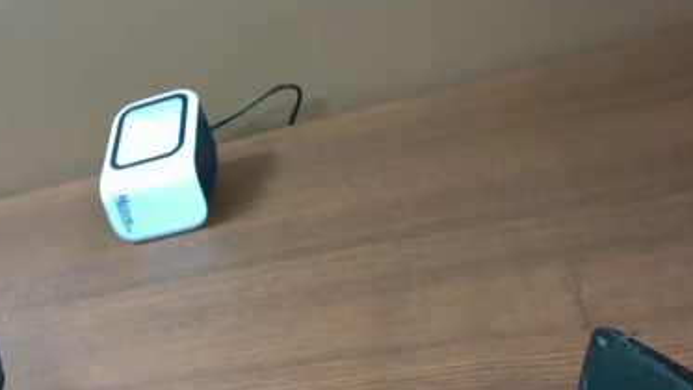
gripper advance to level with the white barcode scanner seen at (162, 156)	15 in
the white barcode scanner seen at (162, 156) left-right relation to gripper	left
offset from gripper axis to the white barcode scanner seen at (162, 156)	left 4 in, down 6 in
